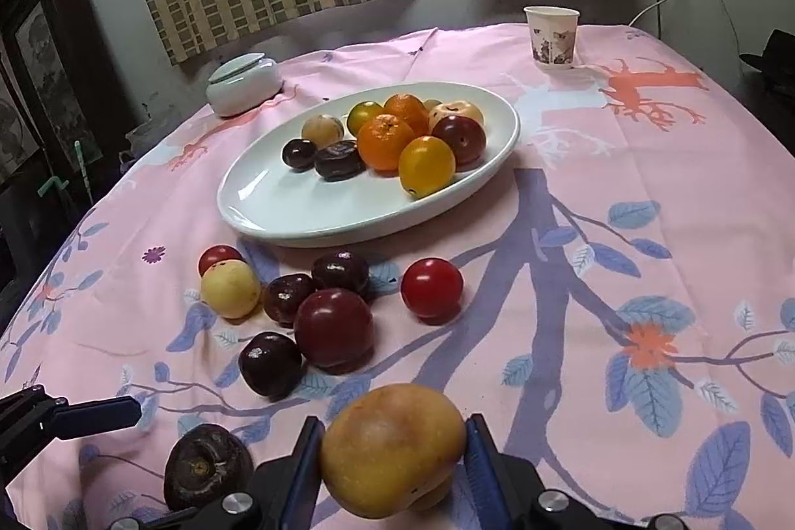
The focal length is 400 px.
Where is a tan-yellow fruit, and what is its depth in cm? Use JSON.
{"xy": [389, 450], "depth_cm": 10.1}
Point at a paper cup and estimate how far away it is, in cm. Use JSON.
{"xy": [552, 24], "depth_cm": 36.1}
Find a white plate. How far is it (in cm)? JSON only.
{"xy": [266, 200], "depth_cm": 32.4}
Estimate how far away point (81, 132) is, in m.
1.178
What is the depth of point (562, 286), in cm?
20.2
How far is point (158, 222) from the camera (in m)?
0.379
